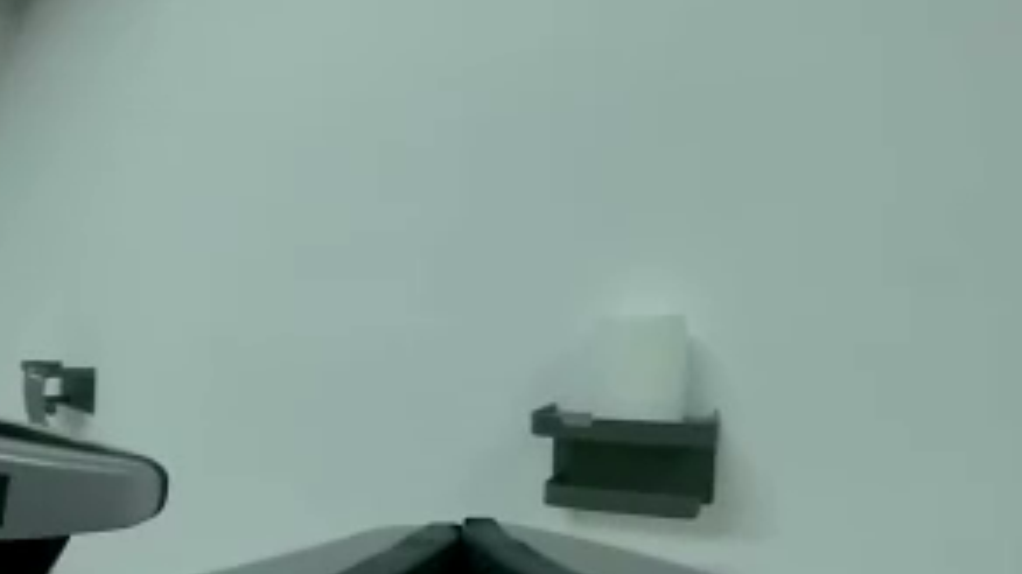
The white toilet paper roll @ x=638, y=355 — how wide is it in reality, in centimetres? roughly 9.0 cm
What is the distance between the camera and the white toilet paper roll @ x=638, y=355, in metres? 0.461 m from the camera.
